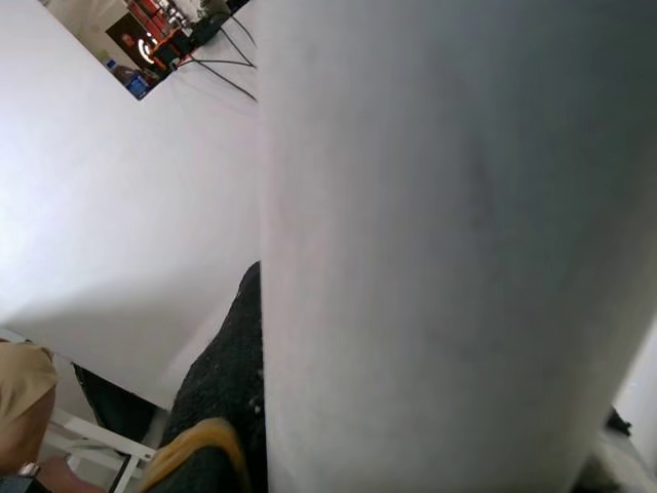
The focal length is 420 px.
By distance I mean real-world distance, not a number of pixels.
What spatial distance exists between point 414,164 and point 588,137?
4.1 centimetres

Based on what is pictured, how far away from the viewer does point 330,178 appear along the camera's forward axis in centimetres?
9.3

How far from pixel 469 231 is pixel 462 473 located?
0.180 ft

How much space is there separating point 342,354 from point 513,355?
0.038m

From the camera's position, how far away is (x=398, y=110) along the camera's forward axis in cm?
8.1

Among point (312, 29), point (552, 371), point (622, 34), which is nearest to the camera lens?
point (622, 34)

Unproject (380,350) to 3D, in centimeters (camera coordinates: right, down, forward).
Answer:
(1.2, 2.5, 9.4)

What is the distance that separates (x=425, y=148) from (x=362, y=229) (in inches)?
0.87

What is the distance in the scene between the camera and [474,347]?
9.2 centimetres

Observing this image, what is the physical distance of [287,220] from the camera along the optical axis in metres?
0.098

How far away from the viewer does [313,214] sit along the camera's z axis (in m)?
0.096

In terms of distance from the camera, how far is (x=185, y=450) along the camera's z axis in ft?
0.201

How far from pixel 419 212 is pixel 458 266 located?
1.5cm

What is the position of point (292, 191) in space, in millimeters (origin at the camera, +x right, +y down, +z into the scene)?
(-8, -12, 98)

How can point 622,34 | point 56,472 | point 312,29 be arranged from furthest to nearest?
1. point 56,472
2. point 312,29
3. point 622,34

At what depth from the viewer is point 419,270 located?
9.0 cm

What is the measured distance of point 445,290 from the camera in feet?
0.297

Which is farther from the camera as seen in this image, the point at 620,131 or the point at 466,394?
the point at 466,394

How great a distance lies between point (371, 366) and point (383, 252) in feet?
0.086

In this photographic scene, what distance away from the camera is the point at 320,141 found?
9.4 cm

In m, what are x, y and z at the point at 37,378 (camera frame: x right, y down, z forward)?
(-0.605, 0.285, 0.863)

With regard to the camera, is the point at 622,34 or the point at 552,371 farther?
the point at 552,371

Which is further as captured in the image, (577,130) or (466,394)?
(466,394)
